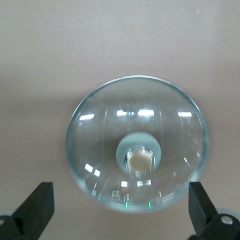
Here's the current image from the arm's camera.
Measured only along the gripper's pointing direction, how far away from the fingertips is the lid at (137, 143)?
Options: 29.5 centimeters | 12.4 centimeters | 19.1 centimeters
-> 19.1 centimeters
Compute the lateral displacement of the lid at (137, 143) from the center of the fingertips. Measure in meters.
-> 0.012 meters to the right.
